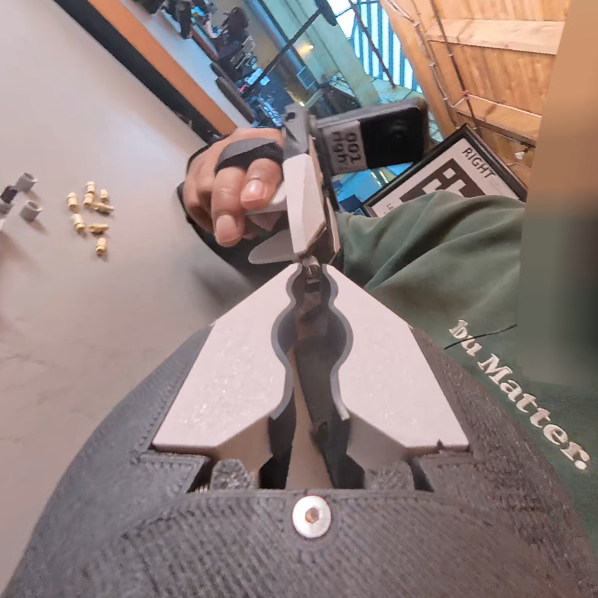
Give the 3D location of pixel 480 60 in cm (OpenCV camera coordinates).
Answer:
(250.4, -327.9, 426.9)

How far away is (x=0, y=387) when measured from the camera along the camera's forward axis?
0.405 feet

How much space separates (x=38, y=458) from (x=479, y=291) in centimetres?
31.1

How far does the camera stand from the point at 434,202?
0.391 m

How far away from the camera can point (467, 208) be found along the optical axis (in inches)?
14.07

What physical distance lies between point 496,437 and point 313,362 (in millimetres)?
245

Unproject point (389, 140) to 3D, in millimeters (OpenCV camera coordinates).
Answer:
(70, -123, 244)

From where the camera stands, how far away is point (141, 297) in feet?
0.693

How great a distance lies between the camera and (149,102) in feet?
1.650

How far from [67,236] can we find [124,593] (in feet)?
0.671

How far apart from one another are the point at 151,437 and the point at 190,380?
0.016m

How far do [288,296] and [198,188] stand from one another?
0.142 metres

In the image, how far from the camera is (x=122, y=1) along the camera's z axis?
0.495m

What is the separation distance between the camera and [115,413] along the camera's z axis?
72mm

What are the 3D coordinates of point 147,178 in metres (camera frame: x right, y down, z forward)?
(-0.150, -0.121, 0.328)

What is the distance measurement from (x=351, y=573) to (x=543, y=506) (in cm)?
3.6

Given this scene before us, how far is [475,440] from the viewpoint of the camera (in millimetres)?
64

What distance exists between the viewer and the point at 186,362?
8.5 centimetres
